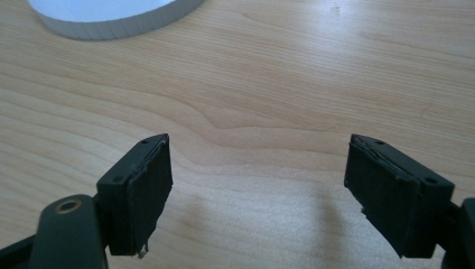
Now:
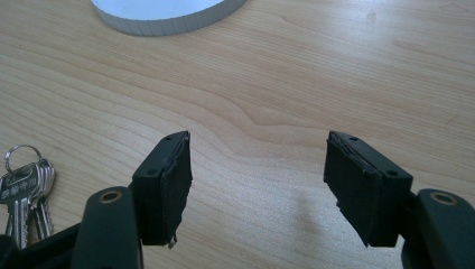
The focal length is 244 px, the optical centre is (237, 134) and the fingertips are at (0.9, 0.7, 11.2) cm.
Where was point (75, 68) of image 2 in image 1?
[9, 79]
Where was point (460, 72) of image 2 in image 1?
[429, 60]
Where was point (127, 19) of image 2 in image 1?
[70, 22]
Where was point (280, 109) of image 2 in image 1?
[243, 109]
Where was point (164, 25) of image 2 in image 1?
[112, 26]
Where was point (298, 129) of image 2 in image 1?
[263, 130]
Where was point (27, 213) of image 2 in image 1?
out of view
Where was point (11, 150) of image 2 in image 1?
out of view
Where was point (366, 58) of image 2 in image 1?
[334, 51]
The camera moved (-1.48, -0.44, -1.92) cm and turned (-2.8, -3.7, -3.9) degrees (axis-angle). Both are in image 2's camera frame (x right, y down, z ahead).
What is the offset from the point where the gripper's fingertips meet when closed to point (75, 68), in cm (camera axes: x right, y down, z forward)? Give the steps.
Same point in image 1: (9, 79)
Lens distortion: small
With the camera's turn undone = (9, 79) rotated by (2.8, 3.7, 3.9) degrees = (39, 55)
Shift in x = 39 - 75 = -36 px
Pixels from centre = 39 - 237 = -198 px
Depth = (focal length · move right - pixels from centre · move ahead) / shift = (244 · (-1.48) - (-198) · (-1.92)) / (-36) = (-361.12 - 380.16) / (-36) = -741.28 / (-36) = 20.6 cm
Right of the camera = (x - centre x) · depth / focal length = (75 - 237) · 20.6 / 244 = -13.7 cm
Down from the camera = (y - centre y) · depth / focal length = (68 - 134) · 20.6 / 244 = -5.6 cm
Offset = (right, down, depth) - fingertips = (-13.7, -5.6, 20.6) - (0.9, 0.7, 11.2) = (-14.6, -6.3, 9.4) cm
Between the fingers? no
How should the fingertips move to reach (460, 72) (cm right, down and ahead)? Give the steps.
Same point in image 1: (429, 60)
Lens distortion: small
With the camera's turn undone = (429, 60) rotated by (2.8, 3.7, 3.9) degrees = (465, 57)
Shift in y = 57 - 72 = -15 px
Pixels from centre = 57 - 134 = -77 px
Depth = (focal length · move down - pixels from centre · move ahead) / shift = (244 · (-0.44) - (-77) · (-1.92)) / (-15) = (-107.36 - 147.84) / (-15) = -255.2 / (-15) = 17.0 cm
Right of the camera ≈ 15.7 cm
Down from the camera ≈ -4.3 cm
Offset = (right, down, depth) - fingertips = (15.7, -4.3, 17.0) - (0.9, 0.7, 11.2) = (14.8, -5.0, 5.8) cm
Between the fingers? no
